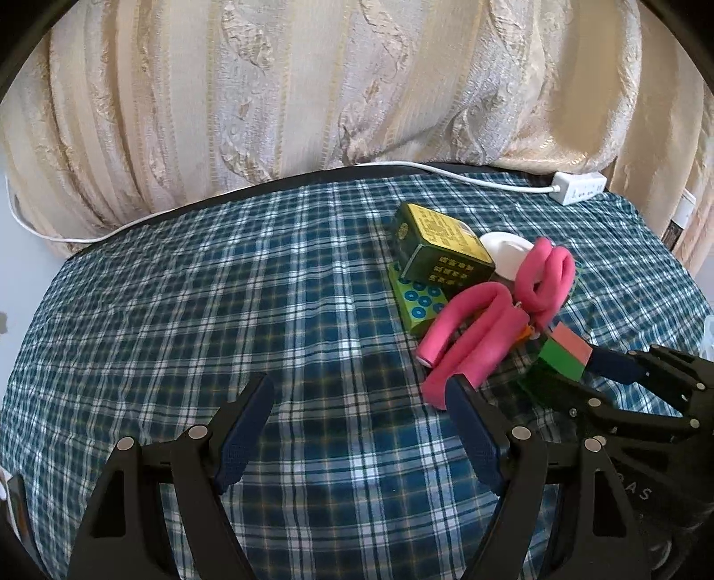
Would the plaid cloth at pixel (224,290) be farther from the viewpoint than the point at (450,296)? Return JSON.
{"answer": true}
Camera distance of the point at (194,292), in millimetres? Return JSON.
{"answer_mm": 226}
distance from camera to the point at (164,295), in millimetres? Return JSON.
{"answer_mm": 226}
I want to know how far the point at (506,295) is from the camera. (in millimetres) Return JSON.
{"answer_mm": 145}
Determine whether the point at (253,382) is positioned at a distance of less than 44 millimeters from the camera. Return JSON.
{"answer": false}
